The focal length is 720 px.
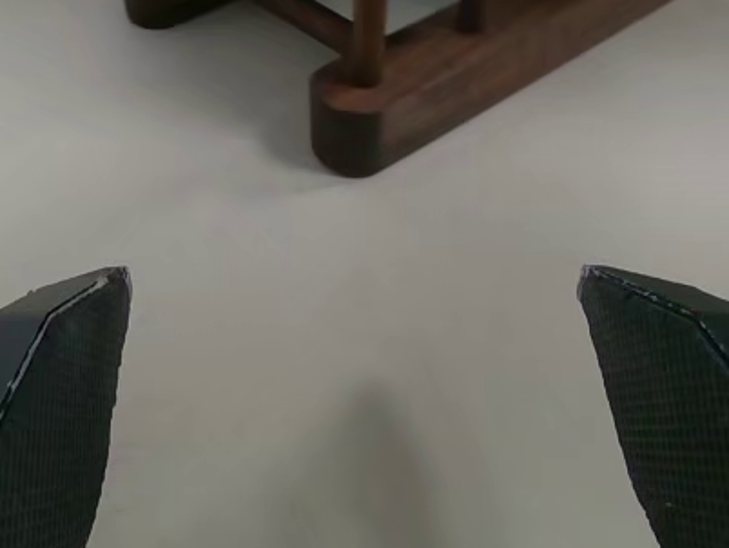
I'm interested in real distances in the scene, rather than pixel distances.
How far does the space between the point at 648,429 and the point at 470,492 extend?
0.134 ft

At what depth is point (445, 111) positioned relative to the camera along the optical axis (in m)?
0.188

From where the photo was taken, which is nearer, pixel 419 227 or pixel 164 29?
pixel 419 227

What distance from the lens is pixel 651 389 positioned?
90 mm

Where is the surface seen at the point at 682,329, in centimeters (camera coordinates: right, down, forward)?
(3.4, 0.6, 8.2)

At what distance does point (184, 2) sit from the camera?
0.720 ft

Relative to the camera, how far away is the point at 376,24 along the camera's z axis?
0.541 feet

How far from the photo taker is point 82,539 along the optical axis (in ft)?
0.254

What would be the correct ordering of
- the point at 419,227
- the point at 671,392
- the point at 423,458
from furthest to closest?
the point at 419,227, the point at 423,458, the point at 671,392

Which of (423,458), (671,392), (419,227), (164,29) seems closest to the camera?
(671,392)

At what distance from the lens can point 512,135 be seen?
0.193 m

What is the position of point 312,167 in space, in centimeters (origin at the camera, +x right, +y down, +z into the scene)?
(-1.3, -2.7, 18.1)

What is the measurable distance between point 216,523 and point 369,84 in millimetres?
109

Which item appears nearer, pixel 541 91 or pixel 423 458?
pixel 423 458

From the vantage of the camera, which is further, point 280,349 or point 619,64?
point 619,64

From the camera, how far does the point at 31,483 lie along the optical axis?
0.215 feet

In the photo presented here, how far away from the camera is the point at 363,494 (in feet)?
0.403

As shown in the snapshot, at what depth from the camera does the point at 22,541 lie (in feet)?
0.208

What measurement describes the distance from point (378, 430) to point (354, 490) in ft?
0.040

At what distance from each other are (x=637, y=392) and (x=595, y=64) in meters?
0.149

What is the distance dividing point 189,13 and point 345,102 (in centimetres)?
8.4

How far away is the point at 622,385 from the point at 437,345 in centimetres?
5.0

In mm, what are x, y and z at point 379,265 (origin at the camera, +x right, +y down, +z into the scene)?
(3, -2, 158)
